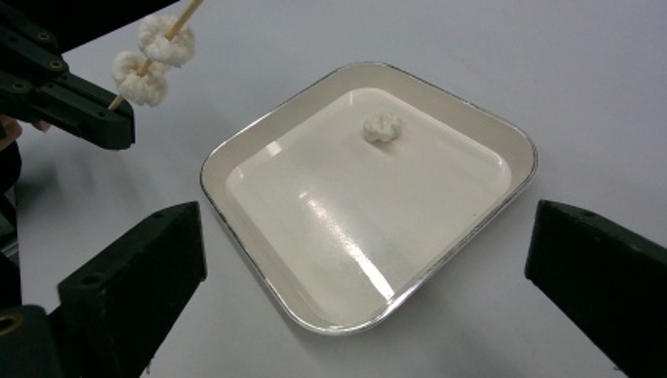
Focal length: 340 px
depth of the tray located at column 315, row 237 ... 18.4 cm
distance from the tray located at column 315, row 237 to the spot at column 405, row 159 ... 7.1 cm
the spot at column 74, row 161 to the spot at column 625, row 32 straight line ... 42.7 cm
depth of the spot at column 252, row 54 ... 32.8 cm
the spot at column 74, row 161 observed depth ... 27.7 cm
